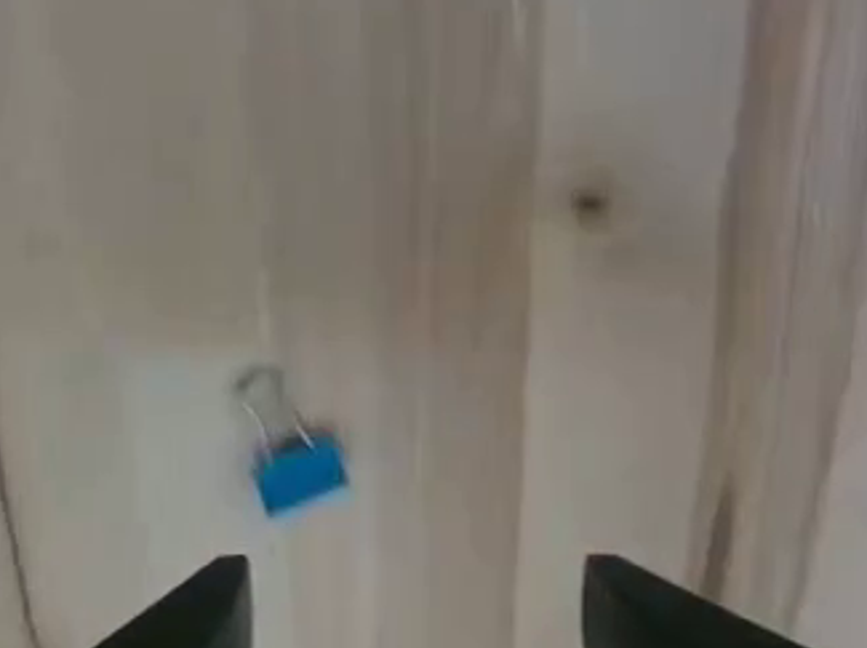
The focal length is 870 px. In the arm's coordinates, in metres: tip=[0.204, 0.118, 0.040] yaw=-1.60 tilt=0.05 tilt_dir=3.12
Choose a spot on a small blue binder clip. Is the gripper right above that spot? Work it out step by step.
Small blue binder clip: pixel (294, 470)
Where the gripper would land: (414, 426)
Offset right in the picture ~ -0.022 m
Offset up in the picture ~ -0.007 m
Picture right, in the arm's axes = (cos(yaw), sin(yaw)) = (cos(-1.60), sin(-1.60)) = (-0.029, -1.000)
Picture up, in the arm's axes = (-sin(yaw), cos(yaw)) = (1.000, -0.029)
Move = offset right * picture right + offset up * picture up = -0.022 * (-0.029, -1.000) + (-0.007) * (1.000, -0.029) = (-0.006, 0.022) m
Goal = tip + move = (0.204, 0.118) + (-0.006, 0.022) = (0.198, 0.140) m
Distance to move = sqrt((-0.006)**2 + 0.022**2) = 0.023 m
Lined up (within 0.02 m)? 0.023 >= 0.02, so no
